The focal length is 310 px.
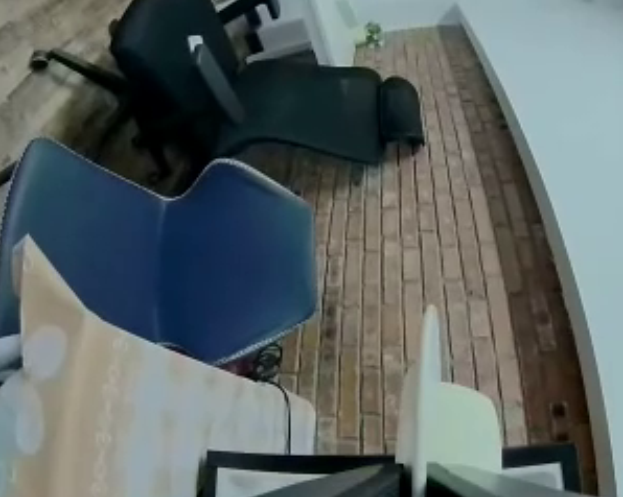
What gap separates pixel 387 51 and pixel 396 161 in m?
1.087

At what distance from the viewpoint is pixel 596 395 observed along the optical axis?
0.414m

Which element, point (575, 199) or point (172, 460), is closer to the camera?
point (172, 460)

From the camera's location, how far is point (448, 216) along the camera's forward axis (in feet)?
3.098

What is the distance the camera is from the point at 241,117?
93.3cm

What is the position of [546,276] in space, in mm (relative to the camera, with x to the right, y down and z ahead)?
(638, 55, 707)

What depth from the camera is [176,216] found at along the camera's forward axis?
2.738 ft

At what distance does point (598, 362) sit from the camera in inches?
17.06

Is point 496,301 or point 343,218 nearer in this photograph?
point 496,301

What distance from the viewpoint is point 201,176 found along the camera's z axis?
81.7 centimetres

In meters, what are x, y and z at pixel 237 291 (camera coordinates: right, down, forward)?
(-0.163, 0.090, 0.708)

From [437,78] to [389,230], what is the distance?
39.78 inches

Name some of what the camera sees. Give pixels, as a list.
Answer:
- plate (423, 397)
- light wooden tabletop (109, 435)

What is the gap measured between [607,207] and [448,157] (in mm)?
595

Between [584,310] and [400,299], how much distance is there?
1.567 feet

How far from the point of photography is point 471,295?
76.5cm

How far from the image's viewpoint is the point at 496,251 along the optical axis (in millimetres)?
811

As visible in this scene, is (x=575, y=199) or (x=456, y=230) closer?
(x=575, y=199)
